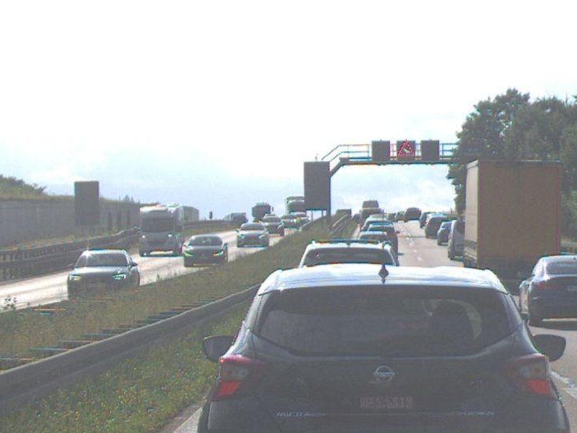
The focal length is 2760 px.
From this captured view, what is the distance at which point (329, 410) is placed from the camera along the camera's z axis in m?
12.3

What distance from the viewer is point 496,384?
12.4m

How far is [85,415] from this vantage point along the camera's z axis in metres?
19.9

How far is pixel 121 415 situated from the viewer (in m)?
21.0

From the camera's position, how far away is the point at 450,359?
483 inches

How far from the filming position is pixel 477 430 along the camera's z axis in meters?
12.3

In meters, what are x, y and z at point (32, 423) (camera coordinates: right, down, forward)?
(-1.52, 1.22, 16.48)

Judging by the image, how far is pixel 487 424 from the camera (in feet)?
40.2

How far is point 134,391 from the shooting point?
23.7m

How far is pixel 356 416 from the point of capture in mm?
12274
